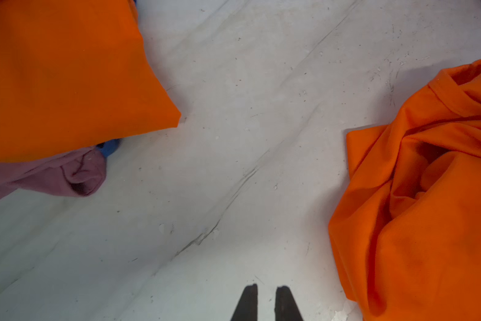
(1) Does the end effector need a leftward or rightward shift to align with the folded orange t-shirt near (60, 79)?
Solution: left
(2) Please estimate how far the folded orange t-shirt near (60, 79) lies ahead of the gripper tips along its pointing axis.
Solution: 124 millimeters
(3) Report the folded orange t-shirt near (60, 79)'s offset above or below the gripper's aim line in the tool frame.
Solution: up by 82 millimeters
